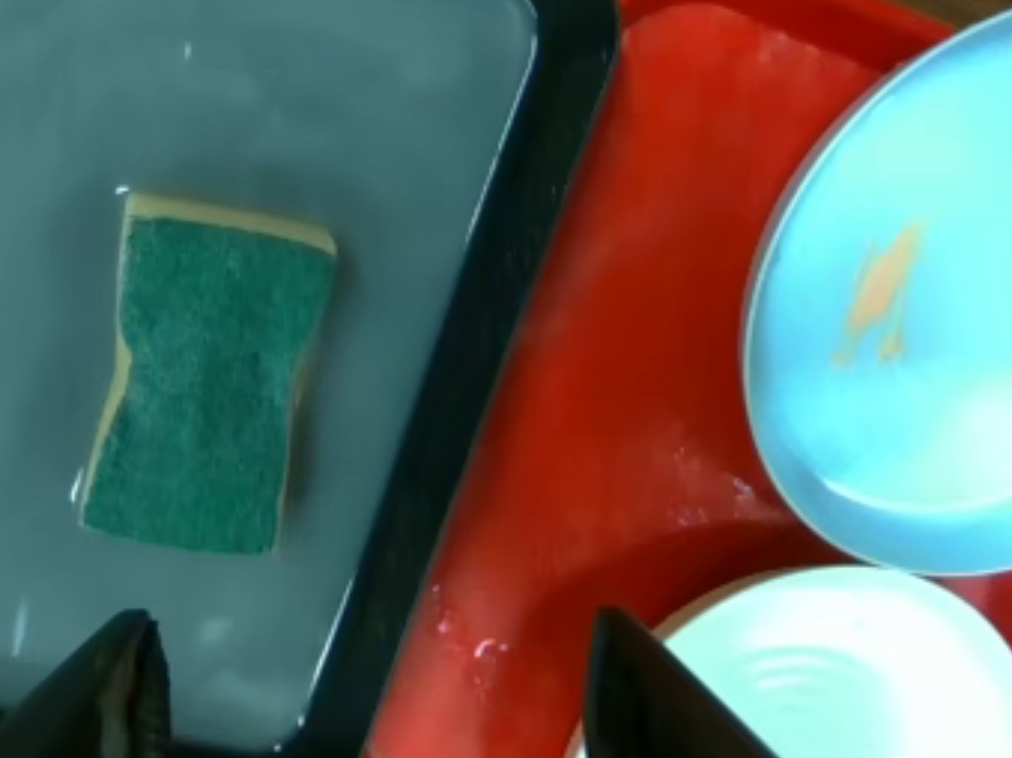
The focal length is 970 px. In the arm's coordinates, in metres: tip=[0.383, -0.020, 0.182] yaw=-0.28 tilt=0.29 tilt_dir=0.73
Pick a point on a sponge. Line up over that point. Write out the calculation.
Sponge: at (228, 273)
Spot straight below the gripper: (278, 315)
Error right in the image ~ -0.013 m
Error up in the image ~ 0.011 m
Image right, in the arm's axes = (cos(yaw), sin(yaw)) = (cos(-0.28), sin(-0.28)) = (0.961, -0.276)
Image up, in the arm's axes = (-sin(yaw), cos(yaw)) = (0.276, 0.961)
Move = error right * image right + error up * image up = -0.013 * (0.961, -0.276) + 0.011 * (0.276, 0.961) = (-0.009, 0.014) m
Goal = tip + move = (0.383, -0.020) + (-0.009, 0.014) = (0.374, -0.006) m
Length of the move = sqrt((-0.009)**2 + 0.014**2) = 0.017 m
Already lined up (within 0.02 m)? 0.017 < 0.02, so yes
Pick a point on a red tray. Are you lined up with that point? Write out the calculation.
Red tray: at (619, 511)
Spot straight below the gripper: (278, 315)
Error right in the image ~ 0.111 m
Error up in the image ~ -0.074 m
Image right, in the arm's axes = (cos(yaw), sin(yaw)) = (cos(-0.28), sin(-0.28)) = (0.961, -0.276)
Image up, in the arm's axes = (-sin(yaw), cos(yaw)) = (0.276, 0.961)
Move = error right * image right + error up * image up = 0.111 * (0.961, -0.276) + (-0.074) * (0.276, 0.961) = (0.086, -0.102) m
Goal = tip + move = (0.383, -0.020) + (0.086, -0.102) = (0.469, -0.122) m
Length of the move = sqrt(0.086**2 + (-0.102)**2) = 0.133 m
Lined up (within 0.02 m)? 0.133 >= 0.02, so no
